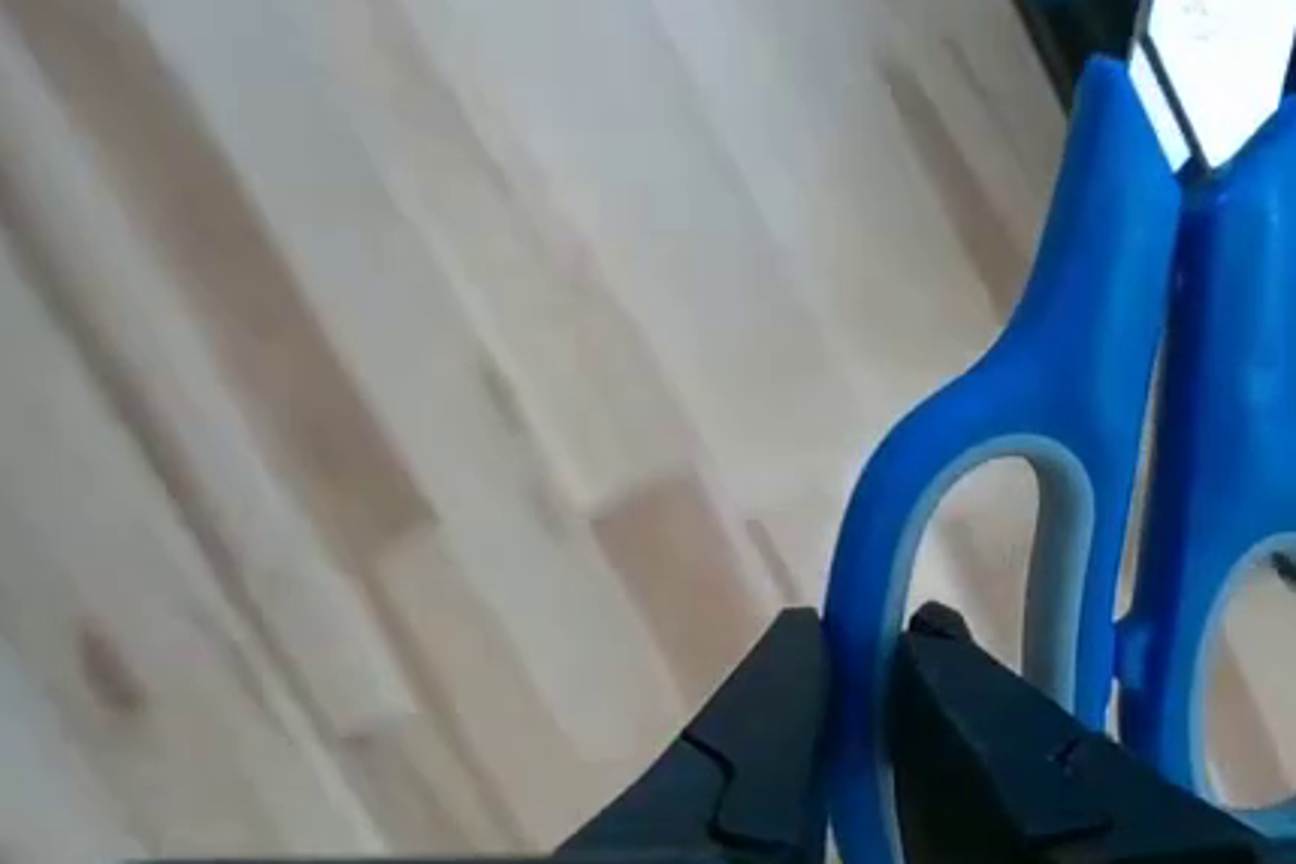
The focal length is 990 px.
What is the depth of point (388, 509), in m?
0.306
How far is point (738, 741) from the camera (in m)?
0.074
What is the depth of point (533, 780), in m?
0.322
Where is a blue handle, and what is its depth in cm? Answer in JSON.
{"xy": [1043, 403], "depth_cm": 10.3}
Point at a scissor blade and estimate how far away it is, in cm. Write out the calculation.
Pixel: (1212, 43)
Endpoints: (1138, 29), (1288, 64)
Span in pixels = √((1288 − 1138)² + (64 − 29)²) = 154 px
Actual span ≈ 1.7 cm
Depth = focal length × actual span ÷ span in pixels = 990 × 1.7 ÷ 154 = 10.9 cm
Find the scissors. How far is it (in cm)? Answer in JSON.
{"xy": [1179, 237], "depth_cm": 11.0}
